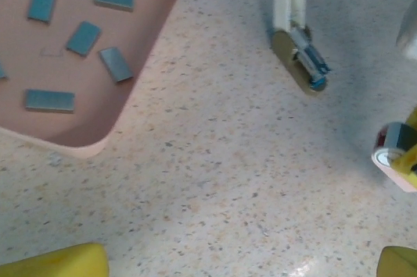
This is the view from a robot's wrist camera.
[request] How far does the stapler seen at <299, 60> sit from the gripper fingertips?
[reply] About 21.8 centimetres
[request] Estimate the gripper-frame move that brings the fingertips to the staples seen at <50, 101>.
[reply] Left 12.2 centimetres, up 1.3 centimetres, forward 11.5 centimetres
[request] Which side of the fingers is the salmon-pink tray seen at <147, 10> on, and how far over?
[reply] Left 7.6 centimetres
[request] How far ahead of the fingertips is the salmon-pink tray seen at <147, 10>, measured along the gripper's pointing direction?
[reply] About 19.5 centimetres
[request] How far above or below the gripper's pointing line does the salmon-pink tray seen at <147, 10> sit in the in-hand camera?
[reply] Up 6.3 centimetres
